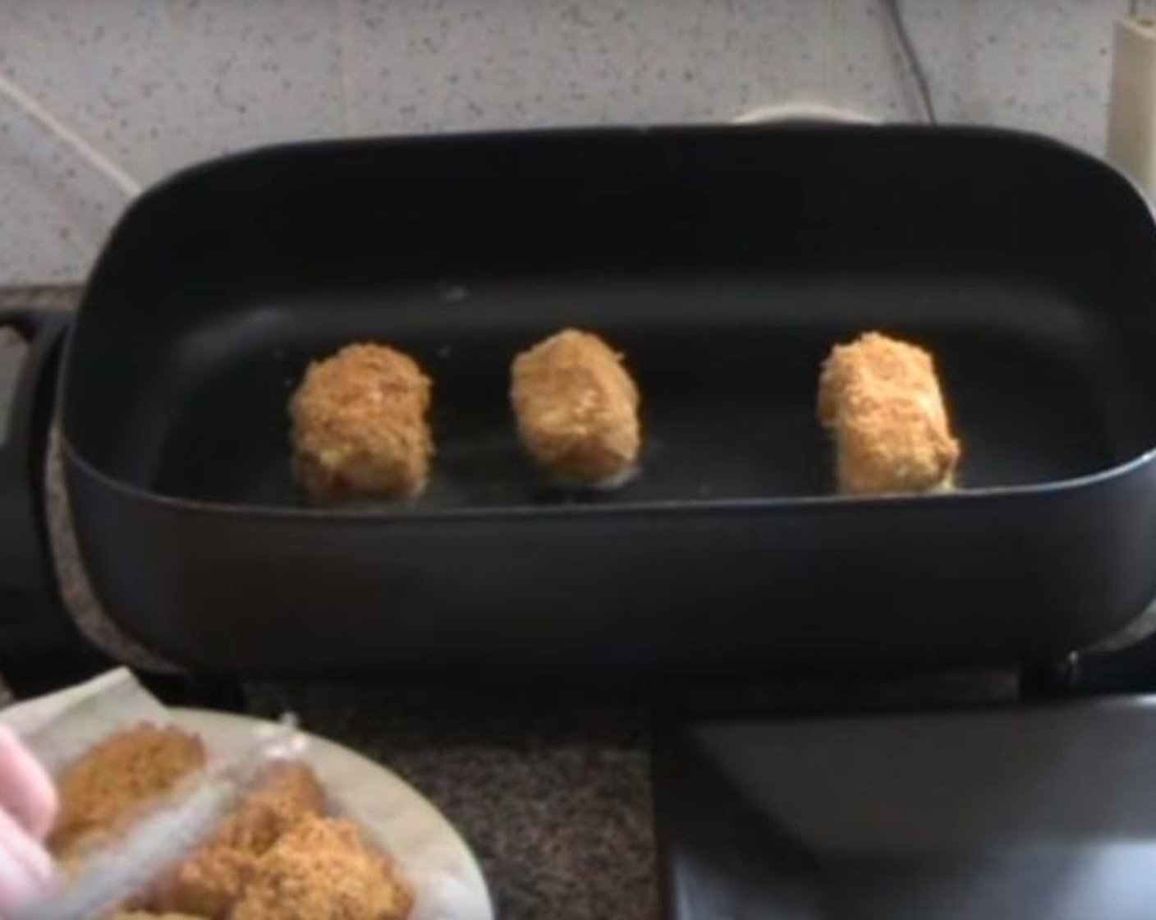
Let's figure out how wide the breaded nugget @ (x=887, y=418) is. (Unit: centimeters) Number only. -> 4.0
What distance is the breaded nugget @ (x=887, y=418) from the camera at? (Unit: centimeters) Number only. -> 107.9
